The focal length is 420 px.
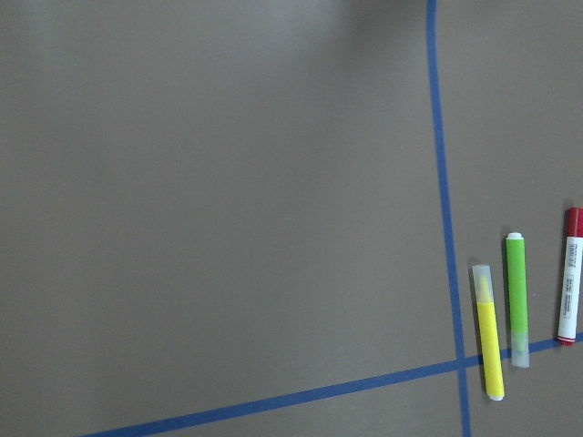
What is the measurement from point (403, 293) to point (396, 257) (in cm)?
3.4

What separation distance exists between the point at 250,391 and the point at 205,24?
0.300 meters

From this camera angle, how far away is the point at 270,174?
352 millimetres

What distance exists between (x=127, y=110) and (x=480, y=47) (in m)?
0.335

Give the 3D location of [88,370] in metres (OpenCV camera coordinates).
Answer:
(-0.150, 0.111, 0.313)

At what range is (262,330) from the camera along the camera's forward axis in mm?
351

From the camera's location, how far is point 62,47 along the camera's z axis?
30.5 cm

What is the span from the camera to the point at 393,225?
0.386m

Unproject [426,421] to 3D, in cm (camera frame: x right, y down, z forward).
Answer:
(12.7, 19.0, 39.7)

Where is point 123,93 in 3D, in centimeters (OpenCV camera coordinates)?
(-12.6, -9.6, 31.8)

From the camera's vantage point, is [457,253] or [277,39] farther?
[457,253]

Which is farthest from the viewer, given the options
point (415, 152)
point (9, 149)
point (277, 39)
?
point (415, 152)

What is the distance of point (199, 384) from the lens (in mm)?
336

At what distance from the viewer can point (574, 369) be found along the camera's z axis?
452 millimetres

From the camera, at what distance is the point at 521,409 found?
431 millimetres

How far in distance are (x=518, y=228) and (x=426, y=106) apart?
0.159m

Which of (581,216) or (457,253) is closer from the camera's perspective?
(457,253)

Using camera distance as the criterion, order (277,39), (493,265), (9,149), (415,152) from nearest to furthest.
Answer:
(9,149), (277,39), (415,152), (493,265)

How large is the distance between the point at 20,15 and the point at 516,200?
1.502 feet

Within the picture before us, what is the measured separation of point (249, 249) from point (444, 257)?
190 millimetres

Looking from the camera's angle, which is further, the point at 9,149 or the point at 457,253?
the point at 457,253

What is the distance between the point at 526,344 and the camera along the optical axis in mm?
417

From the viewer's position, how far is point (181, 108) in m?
0.331
